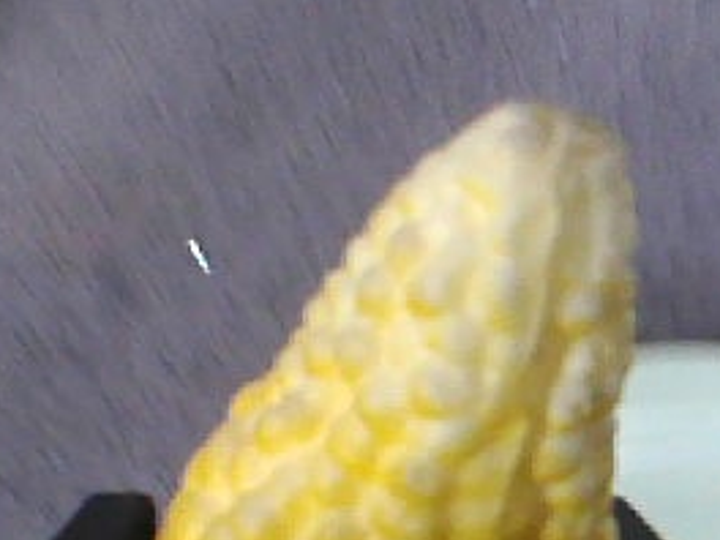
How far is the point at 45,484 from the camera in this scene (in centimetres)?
39.2

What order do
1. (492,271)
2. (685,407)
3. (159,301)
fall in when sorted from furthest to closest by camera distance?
(159,301) → (685,407) → (492,271)

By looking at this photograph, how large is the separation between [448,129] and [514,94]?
0.072 feet

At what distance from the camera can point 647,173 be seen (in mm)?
375

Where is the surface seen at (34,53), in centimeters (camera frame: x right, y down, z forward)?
(-11.0, -7.4, 46.0)

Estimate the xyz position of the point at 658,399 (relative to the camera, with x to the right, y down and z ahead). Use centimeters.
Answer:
(7.3, 3.1, 32.8)

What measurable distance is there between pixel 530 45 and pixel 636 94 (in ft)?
0.122

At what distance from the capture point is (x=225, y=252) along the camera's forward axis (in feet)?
1.332

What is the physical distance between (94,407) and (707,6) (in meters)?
0.213

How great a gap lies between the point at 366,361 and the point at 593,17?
324mm

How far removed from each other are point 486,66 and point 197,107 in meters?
0.094

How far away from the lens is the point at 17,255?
1.405 ft

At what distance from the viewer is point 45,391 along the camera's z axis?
1.327ft

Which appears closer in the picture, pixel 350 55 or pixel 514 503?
pixel 514 503

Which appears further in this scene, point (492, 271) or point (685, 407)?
point (685, 407)

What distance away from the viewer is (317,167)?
1.339 feet

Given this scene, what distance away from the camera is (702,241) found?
36.2 cm

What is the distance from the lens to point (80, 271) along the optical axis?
41.9 cm

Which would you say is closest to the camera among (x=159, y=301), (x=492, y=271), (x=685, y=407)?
(x=492, y=271)

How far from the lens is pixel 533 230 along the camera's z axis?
0.094m

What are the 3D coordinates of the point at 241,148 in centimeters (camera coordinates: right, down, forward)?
(-3.6, -3.8, 42.0)

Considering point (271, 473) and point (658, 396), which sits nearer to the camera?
point (271, 473)

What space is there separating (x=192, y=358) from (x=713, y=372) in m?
0.151
